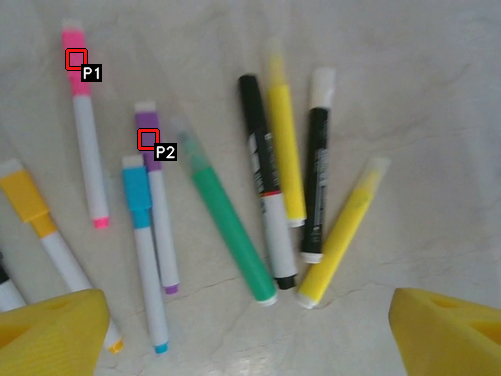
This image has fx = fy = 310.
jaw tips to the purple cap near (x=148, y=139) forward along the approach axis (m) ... 0.104
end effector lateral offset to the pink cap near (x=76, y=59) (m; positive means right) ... -0.092
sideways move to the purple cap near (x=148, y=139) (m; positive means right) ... -0.057
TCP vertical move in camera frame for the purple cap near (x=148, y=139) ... up
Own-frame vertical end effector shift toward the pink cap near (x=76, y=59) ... up
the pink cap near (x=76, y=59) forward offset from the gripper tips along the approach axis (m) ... 0.110
